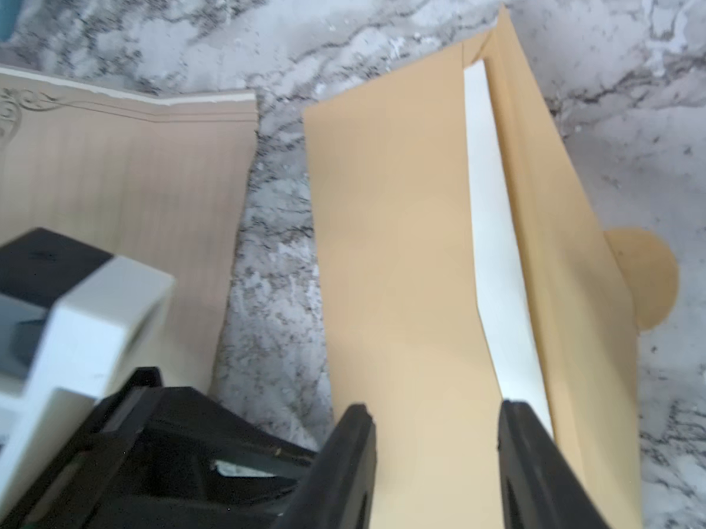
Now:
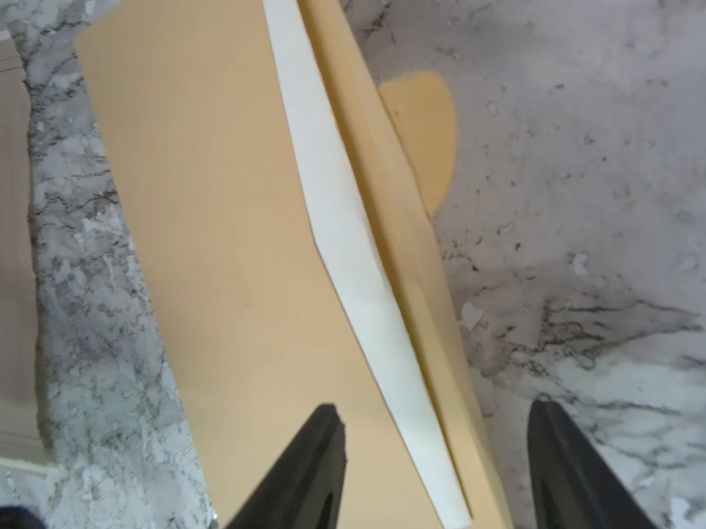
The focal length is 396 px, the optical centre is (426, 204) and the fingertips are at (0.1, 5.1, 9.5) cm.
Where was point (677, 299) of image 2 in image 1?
out of view
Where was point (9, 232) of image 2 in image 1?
[217, 241]
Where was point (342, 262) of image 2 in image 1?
[500, 334]
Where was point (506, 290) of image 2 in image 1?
[639, 383]
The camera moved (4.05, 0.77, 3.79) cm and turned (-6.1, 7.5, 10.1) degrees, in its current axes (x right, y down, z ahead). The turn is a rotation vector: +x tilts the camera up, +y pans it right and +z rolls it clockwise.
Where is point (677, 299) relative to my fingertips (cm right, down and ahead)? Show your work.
Match in image 1: out of view, so can't triangulate
Depth by eye ≈ 10.3 cm
Right of the camera ≈ 6.5 cm
Down from the camera ≈ 2.3 cm
Offset = (right, down, depth) − fingertips = (6.5, 2.3, 10.3) − (0.1, 5.1, 9.5) = (6.4, -2.8, 0.8) cm
Is that point where the fingertips would close? no
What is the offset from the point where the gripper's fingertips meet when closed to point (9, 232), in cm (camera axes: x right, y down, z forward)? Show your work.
Match in image 1: (217, 241)
Lens distortion: small
Corrected for the turn = (217, 241) rotated by (6.1, -7.5, -10.1) degrees = (155, 244)
Disparity in x = 155 − 9 = 146 px
Pixels from centre = 155 − 426 = -271 px
Depth = (focal length × move right − pixels from centre × move ahead) ÷ disparity = (396 × 4.05 − (-271) × 3.79) ÷ 146 = (1603.8 − (-1027.09)) ÷ 146 = 2630.89 ÷ 146 = 18.0 cm
Right of the camera ≈ -19.1 cm
Down from the camera ≈ 1.2 cm
Offset = (right, down, depth) − fingertips = (-19.1, 1.2, 18.0) − (0.1, 5.1, 9.5) = (-19.2, -3.9, 8.5) cm
Is that point where the fingertips would close? no
